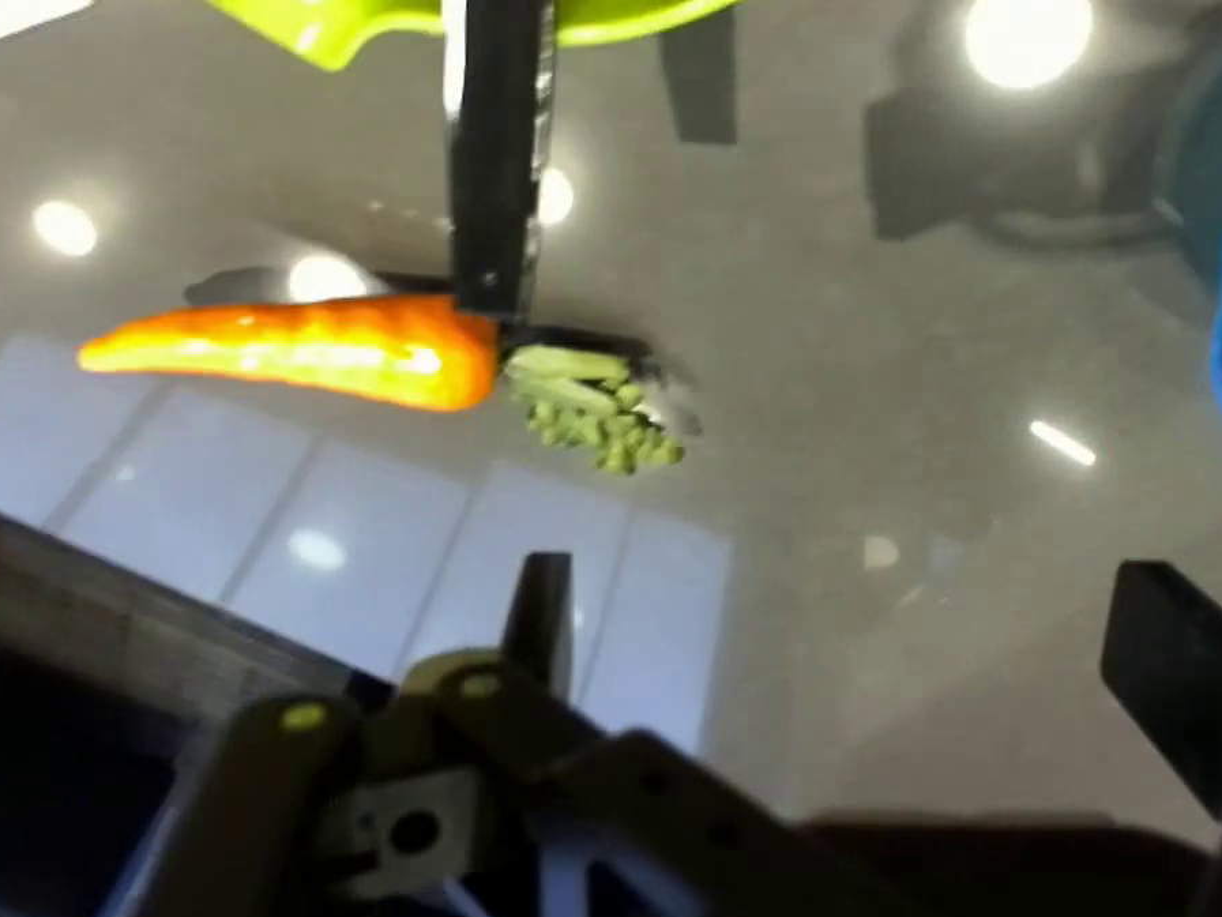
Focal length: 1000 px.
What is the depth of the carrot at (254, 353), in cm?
33.7
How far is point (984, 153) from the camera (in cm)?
28.9
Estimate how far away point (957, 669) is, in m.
0.474
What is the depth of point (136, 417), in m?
0.449
